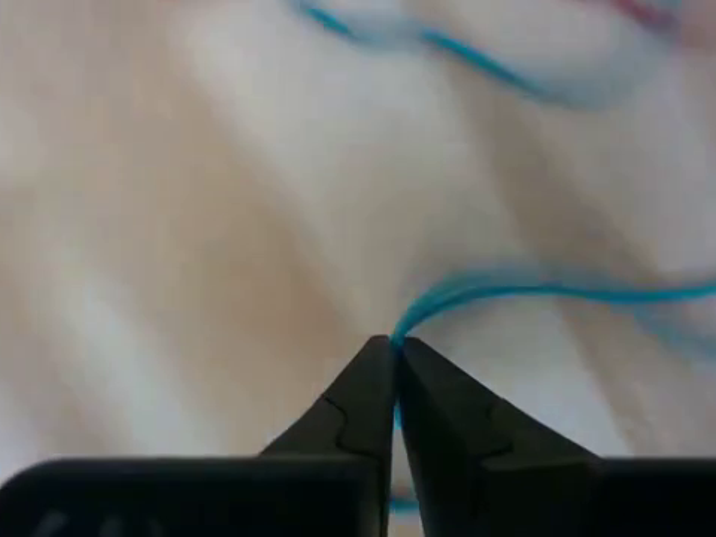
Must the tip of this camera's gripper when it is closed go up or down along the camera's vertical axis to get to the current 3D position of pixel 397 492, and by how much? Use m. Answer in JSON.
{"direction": "down", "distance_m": 0.038}

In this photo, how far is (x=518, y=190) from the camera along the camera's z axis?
0.114 meters

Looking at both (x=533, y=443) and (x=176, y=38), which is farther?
(x=176, y=38)

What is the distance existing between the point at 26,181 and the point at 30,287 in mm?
25

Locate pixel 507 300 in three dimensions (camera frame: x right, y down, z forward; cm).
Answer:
(3.6, 0.8, 11.7)

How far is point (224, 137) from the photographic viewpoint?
4.40 inches

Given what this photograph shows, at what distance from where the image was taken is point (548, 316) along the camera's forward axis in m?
0.118

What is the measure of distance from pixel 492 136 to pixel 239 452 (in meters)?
0.099

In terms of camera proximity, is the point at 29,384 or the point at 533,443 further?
the point at 29,384

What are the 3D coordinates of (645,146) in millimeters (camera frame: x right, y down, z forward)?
(67, -28, 113)

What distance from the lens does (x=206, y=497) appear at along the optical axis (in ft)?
0.115

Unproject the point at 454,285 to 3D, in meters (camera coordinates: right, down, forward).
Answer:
(0.023, 0.004, 0.117)

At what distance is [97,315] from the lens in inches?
4.60

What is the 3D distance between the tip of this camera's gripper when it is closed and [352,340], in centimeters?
1.4

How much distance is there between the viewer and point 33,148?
0.366 ft

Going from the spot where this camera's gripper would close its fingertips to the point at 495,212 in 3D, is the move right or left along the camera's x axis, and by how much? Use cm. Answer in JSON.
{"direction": "right", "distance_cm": 2.4}

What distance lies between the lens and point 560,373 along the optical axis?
12.0cm

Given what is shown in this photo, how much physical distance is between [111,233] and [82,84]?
0.113 ft

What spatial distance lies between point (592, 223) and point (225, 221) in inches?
3.43

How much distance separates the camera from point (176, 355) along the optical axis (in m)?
0.118

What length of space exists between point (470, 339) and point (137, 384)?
0.083m

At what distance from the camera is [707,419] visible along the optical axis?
122 mm

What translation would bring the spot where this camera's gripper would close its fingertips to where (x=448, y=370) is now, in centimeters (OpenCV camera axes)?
(0.7, -0.2, -2.3)

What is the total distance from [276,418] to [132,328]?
0.138 ft

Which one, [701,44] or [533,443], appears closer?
[533,443]
